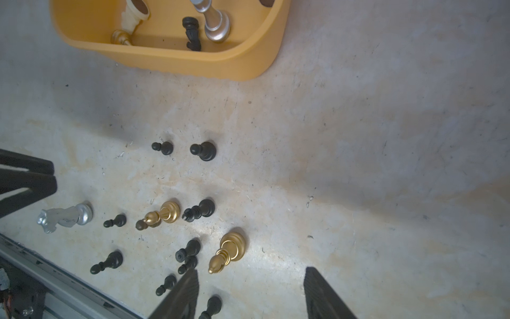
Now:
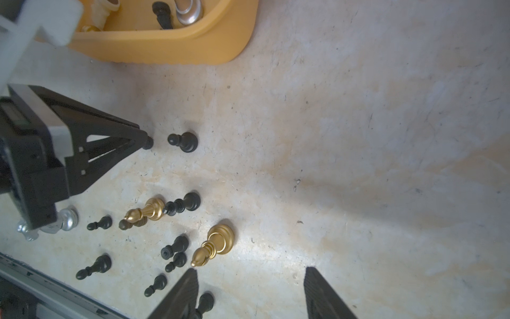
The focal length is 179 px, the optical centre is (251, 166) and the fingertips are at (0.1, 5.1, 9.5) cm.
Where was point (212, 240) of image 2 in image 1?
[226, 248]
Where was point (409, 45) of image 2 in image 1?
[426, 80]
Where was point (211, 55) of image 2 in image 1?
[236, 74]
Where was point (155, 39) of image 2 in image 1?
[189, 59]
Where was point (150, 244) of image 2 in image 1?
[163, 245]
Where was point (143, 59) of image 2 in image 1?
[169, 70]
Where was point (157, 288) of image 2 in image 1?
[168, 288]
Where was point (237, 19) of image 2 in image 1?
[265, 46]
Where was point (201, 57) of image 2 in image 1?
[226, 75]
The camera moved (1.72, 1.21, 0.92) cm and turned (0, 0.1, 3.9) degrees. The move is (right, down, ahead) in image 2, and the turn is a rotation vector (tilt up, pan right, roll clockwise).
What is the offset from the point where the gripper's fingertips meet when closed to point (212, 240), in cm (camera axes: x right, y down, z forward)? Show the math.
Same point in image 1: (226, 248)
Lens distortion: small
Without the rotation = (226, 248) rotated by (0, -0.1, -3.9) degrees = (231, 250)
Parallax in x = 231 - 212 = 19 px
Pixels from centre = 231 - 251 = -20 px
Depth = (focal length * move right - pixels from centre * move ahead) / parallax = (179 * 1.72 - (-20) * 0.92) / 19 = (307.88 - (-18.4)) / 19 = 326.28 / 19 = 17.2 cm
Right of the camera: about -3.8 cm
Down from the camera: about 6.6 cm
From the fingertips = (right, down, depth) - fingertips = (-3.8, 6.6, 17.2) - (0.1, 5.1, 9.5) = (-3.9, 1.5, 7.7) cm
Between the fingers? no
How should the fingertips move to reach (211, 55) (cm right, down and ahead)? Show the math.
Same point in image 1: (236, 74)
Lens distortion: small
Without the rotation = (236, 74) rotated by (0, -0.1, -3.9) degrees = (229, 75)
Parallax in y = 75 - 55 = 20 px
Pixels from centre = 75 - 166 = -91 px
Depth = (focal length * move down - pixels from centre * move ahead) / parallax = (179 * 1.21 - (-91) * 0.92) / 20 = (216.59 - (-83.72)) / 20 = 300.31 / 20 = 15.0 cm
Right of the camera: about -3.4 cm
Down from the camera: about -8.6 cm
From the fingertips = (right, down, depth) - fingertips = (-3.4, -8.6, 15.0) - (0.1, 5.1, 9.5) = (-3.5, -13.7, 5.5) cm
Between the fingers? no
